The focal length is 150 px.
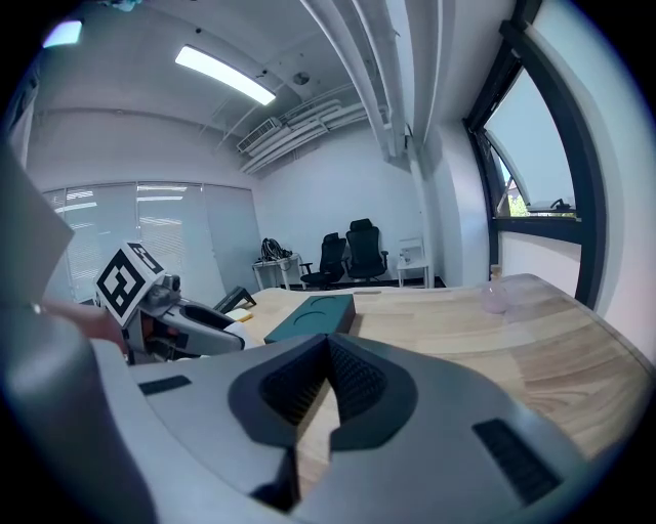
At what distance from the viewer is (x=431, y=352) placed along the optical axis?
245mm

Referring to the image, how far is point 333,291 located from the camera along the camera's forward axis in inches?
28.33

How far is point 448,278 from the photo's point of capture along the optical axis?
5.348 ft

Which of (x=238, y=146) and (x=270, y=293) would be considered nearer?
(x=270, y=293)

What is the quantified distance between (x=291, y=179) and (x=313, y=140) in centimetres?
86.0

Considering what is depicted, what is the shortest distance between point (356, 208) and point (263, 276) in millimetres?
2295

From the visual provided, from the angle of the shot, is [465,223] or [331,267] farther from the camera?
[331,267]

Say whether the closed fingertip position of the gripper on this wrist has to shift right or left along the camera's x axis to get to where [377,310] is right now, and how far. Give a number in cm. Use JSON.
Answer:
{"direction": "right", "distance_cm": 16.4}

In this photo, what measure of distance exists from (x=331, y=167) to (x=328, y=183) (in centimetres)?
29.9

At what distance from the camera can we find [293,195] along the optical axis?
2851 mm

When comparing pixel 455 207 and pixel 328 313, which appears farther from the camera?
pixel 455 207

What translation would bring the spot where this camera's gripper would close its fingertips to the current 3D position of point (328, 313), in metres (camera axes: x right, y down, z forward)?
(0.008, 0.085, 0.268)

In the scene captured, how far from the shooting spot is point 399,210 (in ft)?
7.16

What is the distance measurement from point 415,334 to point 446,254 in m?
1.82

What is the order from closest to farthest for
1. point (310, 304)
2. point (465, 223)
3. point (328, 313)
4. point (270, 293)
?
point (328, 313) → point (310, 304) → point (270, 293) → point (465, 223)

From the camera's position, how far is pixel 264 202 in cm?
315.1

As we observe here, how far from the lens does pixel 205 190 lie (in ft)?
7.17

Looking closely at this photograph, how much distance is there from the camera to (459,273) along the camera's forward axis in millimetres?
1178

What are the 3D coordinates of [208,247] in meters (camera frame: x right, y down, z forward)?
(-2.024, -0.196, 2.239)

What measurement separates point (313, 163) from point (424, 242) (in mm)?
2313

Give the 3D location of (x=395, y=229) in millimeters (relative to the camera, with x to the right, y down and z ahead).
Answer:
(1036, -450, 2262)

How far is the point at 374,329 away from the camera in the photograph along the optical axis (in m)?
0.38

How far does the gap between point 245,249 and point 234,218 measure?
0.65m

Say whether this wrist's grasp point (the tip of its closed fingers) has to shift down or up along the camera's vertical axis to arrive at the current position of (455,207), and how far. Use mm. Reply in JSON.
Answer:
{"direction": "up", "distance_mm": 496}

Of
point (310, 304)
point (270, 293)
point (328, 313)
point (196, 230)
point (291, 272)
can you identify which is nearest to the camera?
point (328, 313)

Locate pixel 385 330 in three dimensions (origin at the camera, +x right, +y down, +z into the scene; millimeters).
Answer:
(147, 182, 360)

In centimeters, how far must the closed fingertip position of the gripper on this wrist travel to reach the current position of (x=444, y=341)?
32.1
